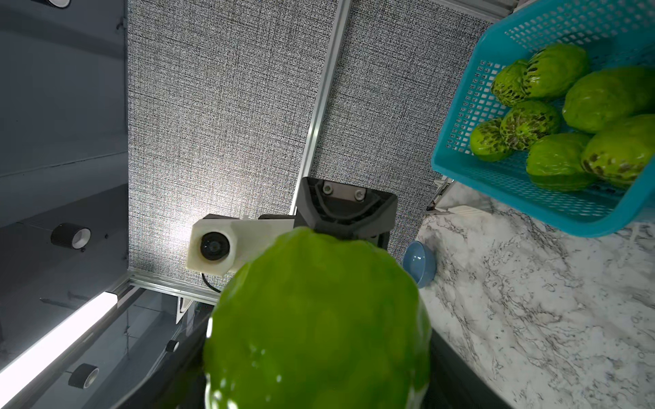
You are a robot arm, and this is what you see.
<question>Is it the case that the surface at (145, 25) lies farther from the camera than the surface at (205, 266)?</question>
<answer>yes</answer>
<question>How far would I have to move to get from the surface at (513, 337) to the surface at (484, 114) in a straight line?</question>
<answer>39.2 cm</answer>
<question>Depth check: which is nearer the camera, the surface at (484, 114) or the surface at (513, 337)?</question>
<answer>the surface at (513, 337)</answer>
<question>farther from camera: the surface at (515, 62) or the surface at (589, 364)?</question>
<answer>the surface at (515, 62)</answer>
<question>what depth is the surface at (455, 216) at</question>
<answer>56.7 cm</answer>
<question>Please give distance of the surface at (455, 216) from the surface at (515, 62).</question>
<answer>31.1 cm</answer>
